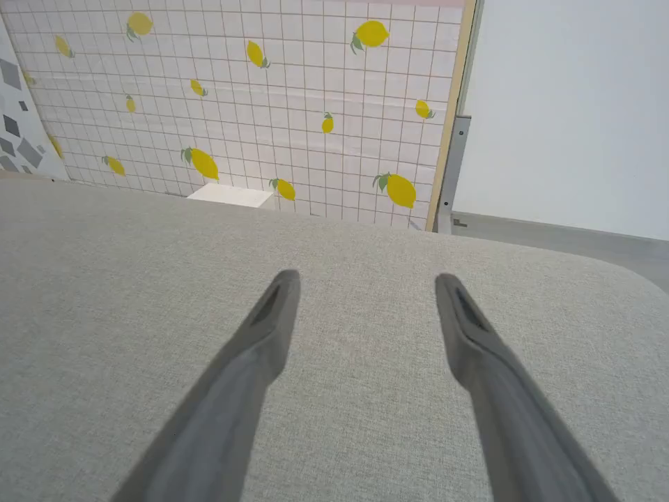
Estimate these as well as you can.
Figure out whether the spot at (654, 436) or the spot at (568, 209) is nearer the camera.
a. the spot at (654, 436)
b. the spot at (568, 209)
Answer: a
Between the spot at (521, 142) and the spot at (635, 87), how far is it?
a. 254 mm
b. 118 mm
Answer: a
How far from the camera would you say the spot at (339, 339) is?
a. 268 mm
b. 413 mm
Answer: a
